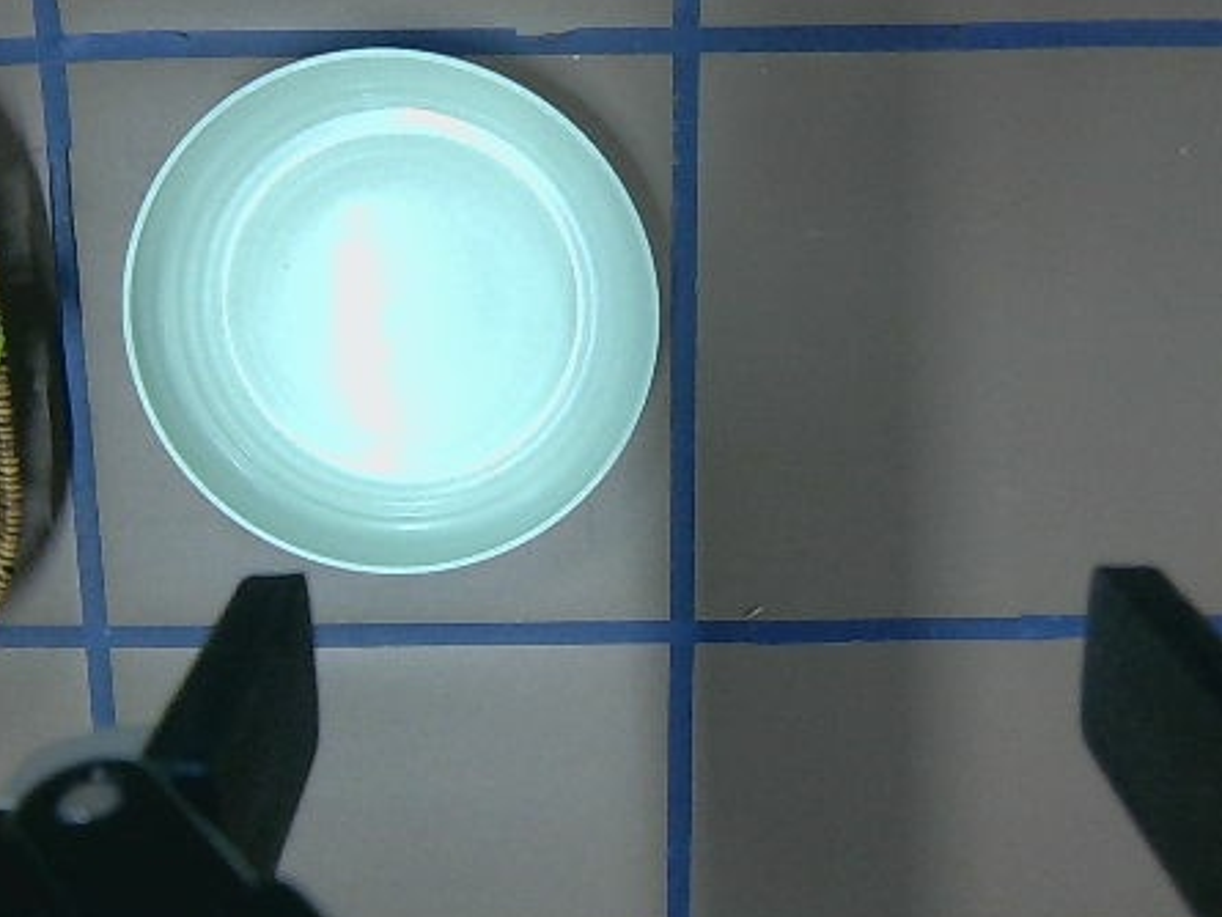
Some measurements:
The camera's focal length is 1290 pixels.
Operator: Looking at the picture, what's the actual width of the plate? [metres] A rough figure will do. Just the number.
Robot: 0.20
